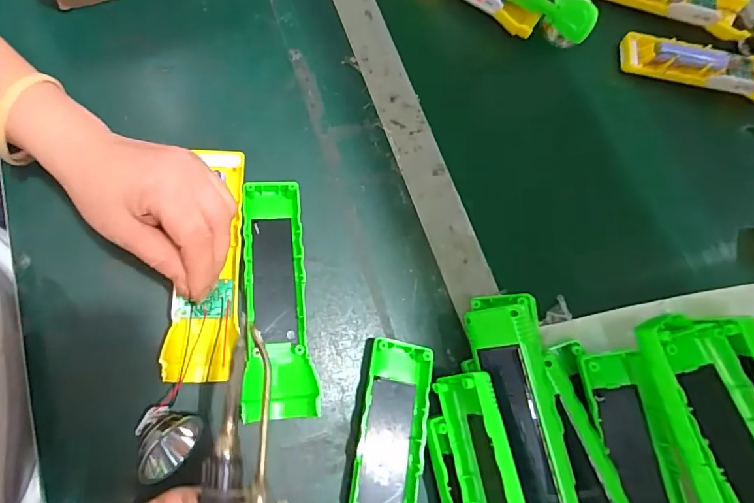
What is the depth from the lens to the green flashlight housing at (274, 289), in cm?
33.3
